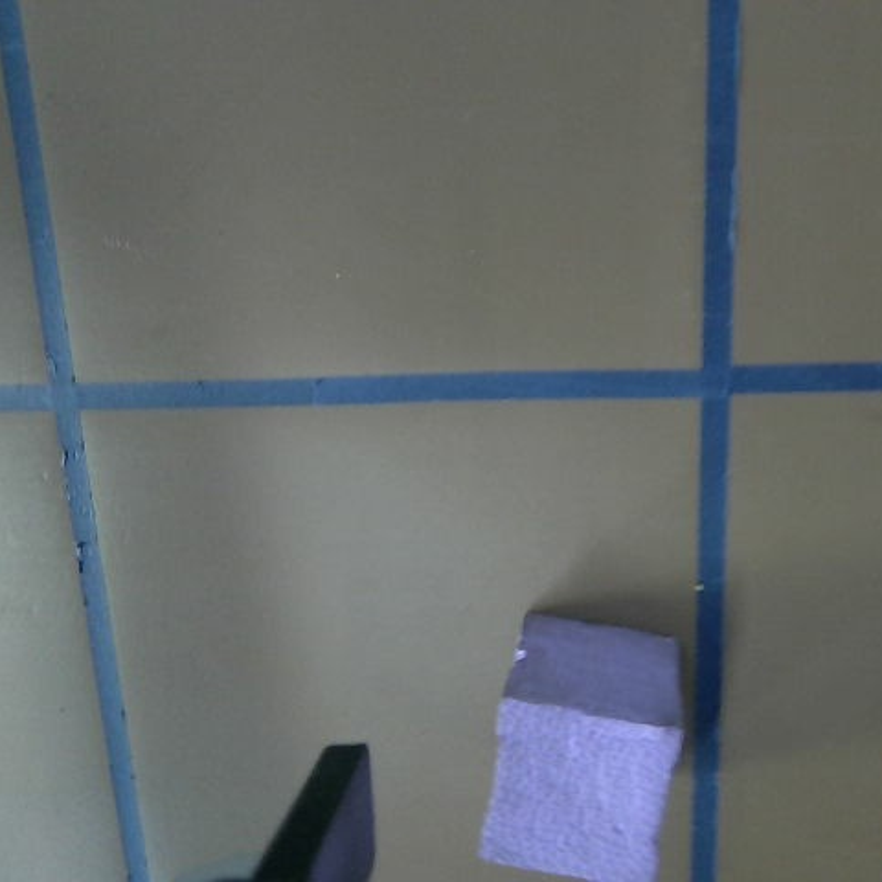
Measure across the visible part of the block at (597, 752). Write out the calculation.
Physical size ≈ 5.8 cm
Edges: (497, 735), (674, 766)
Apparent size = √((674 - 497)² + (766 - 735)²) = 180 px
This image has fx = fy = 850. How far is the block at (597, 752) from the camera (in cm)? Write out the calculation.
Depth = focal length × physical size / apparent size = 850 × 5.8 / 180 = 27.4 cm
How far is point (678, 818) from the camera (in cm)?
34.8
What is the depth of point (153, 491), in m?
0.34
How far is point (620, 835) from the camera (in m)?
0.28
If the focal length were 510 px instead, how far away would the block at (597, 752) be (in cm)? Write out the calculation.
Depth = focal length × physical size / apparent size = 510 × 5.8 / 180 = 16.4 cm
